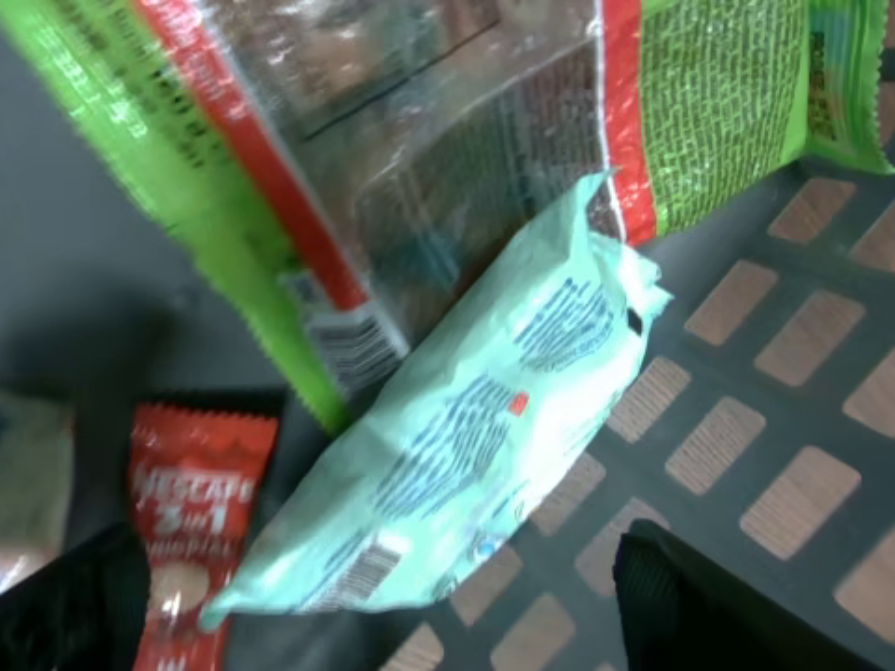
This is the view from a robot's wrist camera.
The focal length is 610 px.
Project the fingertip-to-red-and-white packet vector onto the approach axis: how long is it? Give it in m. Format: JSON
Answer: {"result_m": 0.052}
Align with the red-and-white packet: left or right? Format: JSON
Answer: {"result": "left"}
